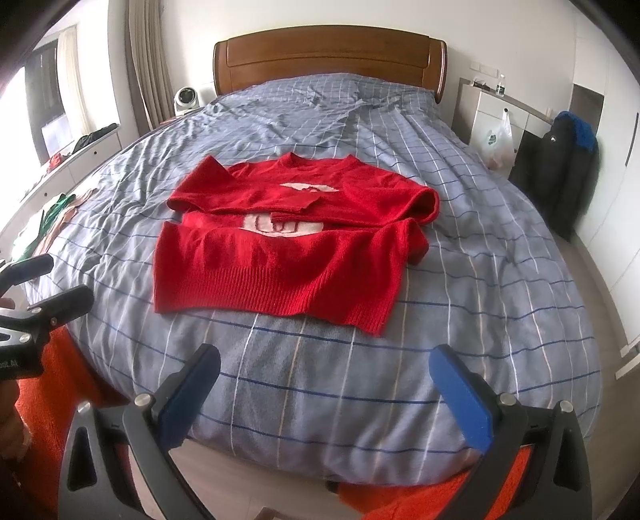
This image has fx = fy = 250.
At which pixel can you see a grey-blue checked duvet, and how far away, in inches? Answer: (460, 248), 12.8 in
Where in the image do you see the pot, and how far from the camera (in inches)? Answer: I don't see a pot.
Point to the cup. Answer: I'd need a view that shows the cup, and this one doesn't.
